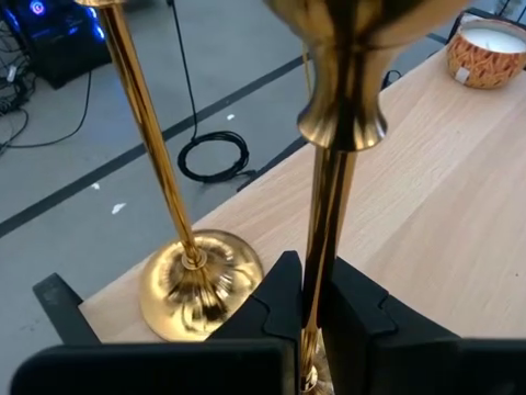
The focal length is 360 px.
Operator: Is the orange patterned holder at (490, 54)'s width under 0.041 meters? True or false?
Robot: False.
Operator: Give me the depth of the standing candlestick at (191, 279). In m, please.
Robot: Roughly 0.176 meters from the viewpoint.
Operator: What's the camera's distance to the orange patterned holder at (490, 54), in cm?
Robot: 27.9 centimeters or so.
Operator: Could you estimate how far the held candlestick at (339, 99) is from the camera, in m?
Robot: About 0.049 meters.
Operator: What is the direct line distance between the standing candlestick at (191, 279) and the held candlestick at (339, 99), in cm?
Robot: Just about 14.6 centimeters.
